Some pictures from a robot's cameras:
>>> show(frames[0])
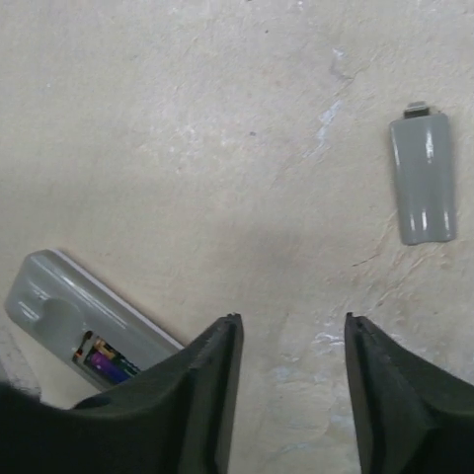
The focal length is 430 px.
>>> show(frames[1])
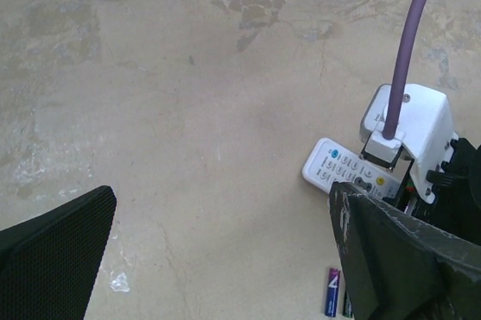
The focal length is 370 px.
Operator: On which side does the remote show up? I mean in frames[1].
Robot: Right
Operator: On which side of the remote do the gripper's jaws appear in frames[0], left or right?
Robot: Right
